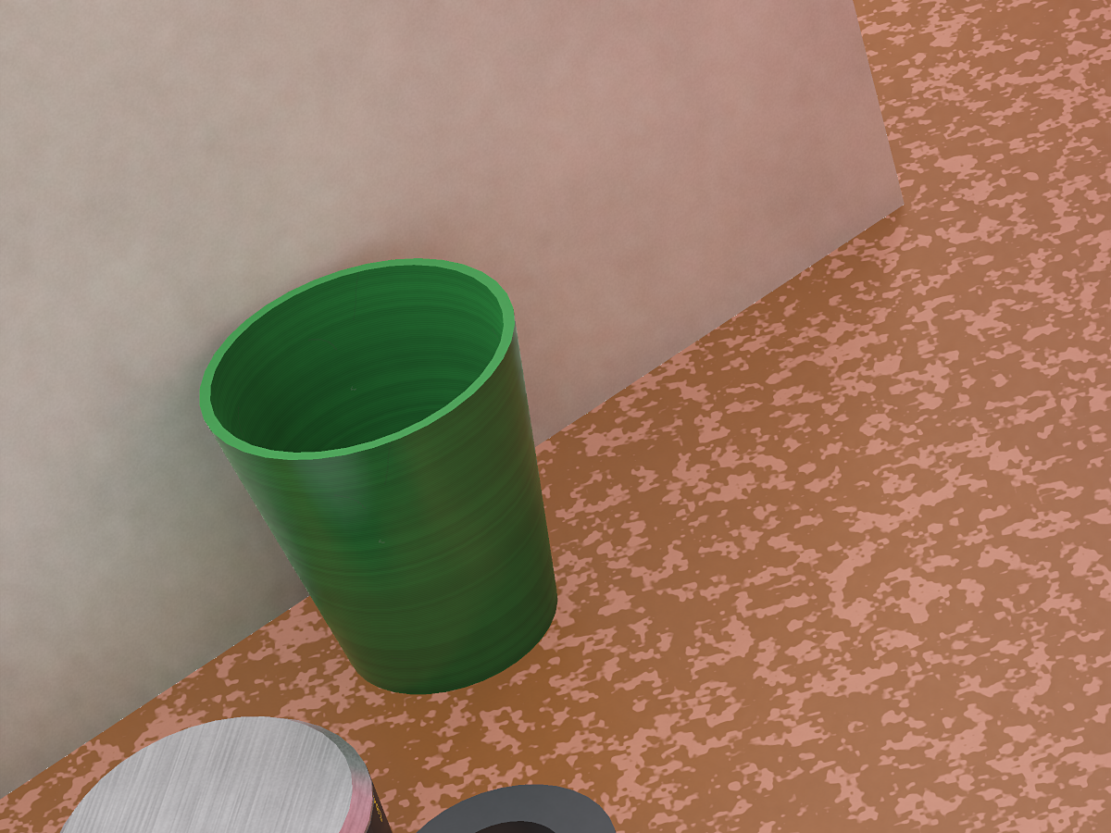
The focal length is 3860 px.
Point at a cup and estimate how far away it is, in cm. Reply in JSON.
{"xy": [412, 503], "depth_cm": 98.8}
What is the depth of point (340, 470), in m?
0.98
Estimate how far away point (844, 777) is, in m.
0.97
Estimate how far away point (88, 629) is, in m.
1.05
